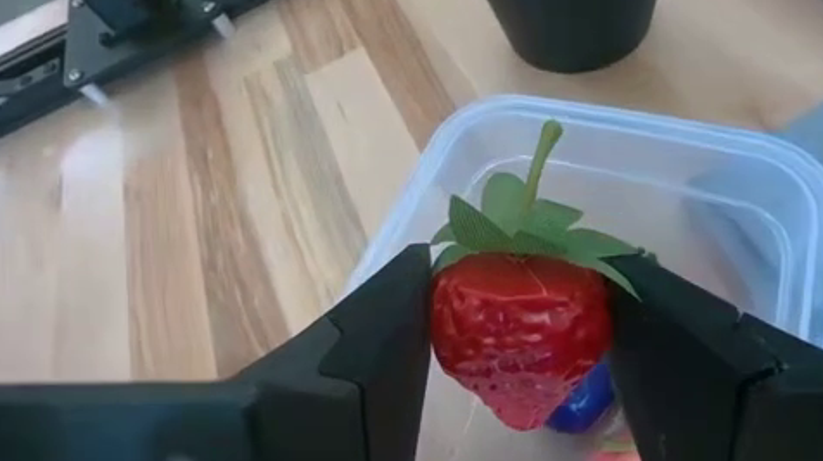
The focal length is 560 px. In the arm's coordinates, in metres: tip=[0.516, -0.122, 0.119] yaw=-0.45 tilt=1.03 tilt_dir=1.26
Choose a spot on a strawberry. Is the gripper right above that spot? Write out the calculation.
Strawberry: pixel (521, 322)
Where the gripper would land: (516, 262)
Offset right in the image: about 0.002 m
Offset up in the image: about -0.018 m
Image right, in the arm's axes = (cos(yaw), sin(yaw)) = (cos(-0.45), sin(-0.45)) = (0.900, -0.435)
Image up, in the arm's axes = (-sin(yaw), cos(yaw)) = (0.435, 0.900)
Move = offset right * image right + offset up * image up = 0.002 * (0.900, -0.435) + (-0.018) * (0.435, 0.900) = (-0.006, -0.017) m
Goal = tip + move = (0.516, -0.122) + (-0.006, -0.017) = (0.510, -0.139) m
Distance to move = sqrt((-0.006)^2 + (-0.017)^2) = 0.018 m
Lined up (within 0.02 m)? 0.018 < 0.02, so yes
